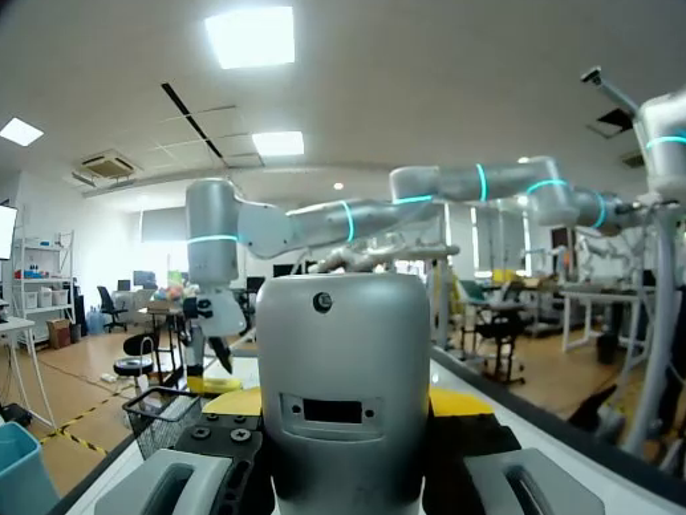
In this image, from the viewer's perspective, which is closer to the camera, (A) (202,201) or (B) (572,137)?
(A) (202,201)

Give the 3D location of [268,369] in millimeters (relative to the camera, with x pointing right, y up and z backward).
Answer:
(-22, -32, -75)

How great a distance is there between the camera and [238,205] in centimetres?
51.0

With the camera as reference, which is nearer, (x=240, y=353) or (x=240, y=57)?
(x=240, y=353)

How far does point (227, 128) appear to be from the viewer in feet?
8.96

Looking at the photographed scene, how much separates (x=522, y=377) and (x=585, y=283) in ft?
5.52

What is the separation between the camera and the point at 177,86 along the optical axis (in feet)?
5.92

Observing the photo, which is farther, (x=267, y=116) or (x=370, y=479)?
(x=267, y=116)

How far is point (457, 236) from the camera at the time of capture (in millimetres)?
4798

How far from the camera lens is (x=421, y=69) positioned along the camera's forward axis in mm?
1881

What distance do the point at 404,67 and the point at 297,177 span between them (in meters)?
2.69

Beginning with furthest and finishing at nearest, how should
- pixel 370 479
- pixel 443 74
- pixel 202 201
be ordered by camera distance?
pixel 443 74
pixel 202 201
pixel 370 479

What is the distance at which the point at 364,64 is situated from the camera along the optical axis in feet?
6.13

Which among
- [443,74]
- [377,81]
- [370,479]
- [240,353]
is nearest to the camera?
[370,479]

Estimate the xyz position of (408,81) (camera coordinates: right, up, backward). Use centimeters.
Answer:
(55.2, 155.0, -207.2)

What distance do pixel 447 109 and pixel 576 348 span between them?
3178 mm

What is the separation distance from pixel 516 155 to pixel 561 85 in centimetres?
178.8

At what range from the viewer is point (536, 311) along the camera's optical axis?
11.985 feet

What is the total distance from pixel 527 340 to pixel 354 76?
12.395ft

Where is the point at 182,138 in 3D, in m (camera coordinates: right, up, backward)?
(-1.922, 1.432, -2.751)

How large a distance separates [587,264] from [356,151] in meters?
3.38

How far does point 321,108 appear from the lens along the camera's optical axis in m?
2.55

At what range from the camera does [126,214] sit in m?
4.58
